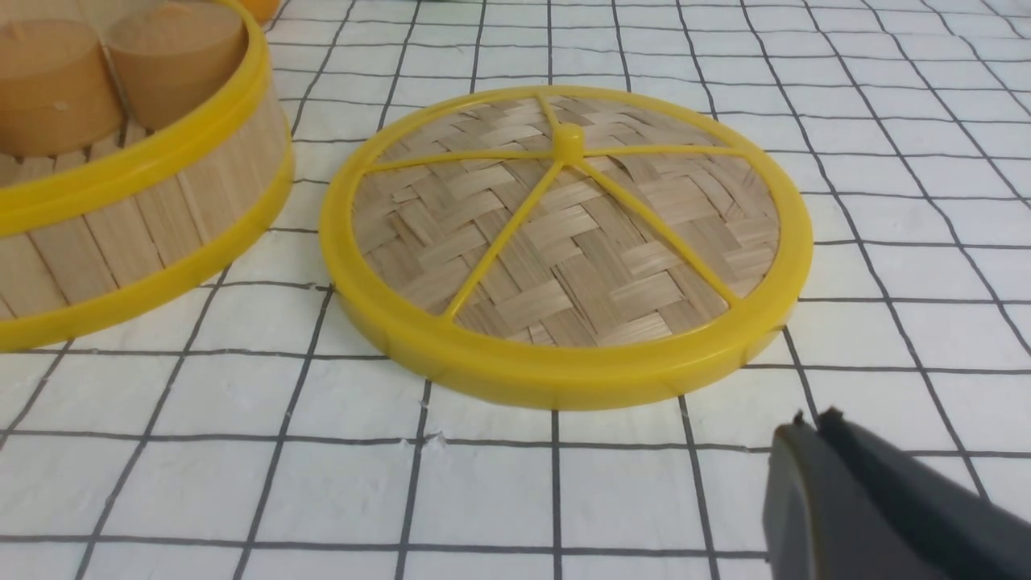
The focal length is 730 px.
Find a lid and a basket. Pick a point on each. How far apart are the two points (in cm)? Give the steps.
Lid: at (628, 218), depth ≈ 31.7 cm
Basket: at (567, 232), depth ≈ 31.1 cm
Difference in the image plane ≈ 2.8 cm
Depth difference = 31.7 − 31.1 = 0.6 cm
Total distance = √(difference in the image plane² + depth difference²) = √(2.8² + 0.6²) = 2.9 cm
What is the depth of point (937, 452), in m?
0.262
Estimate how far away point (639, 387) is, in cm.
27.1
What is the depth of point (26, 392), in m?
0.286
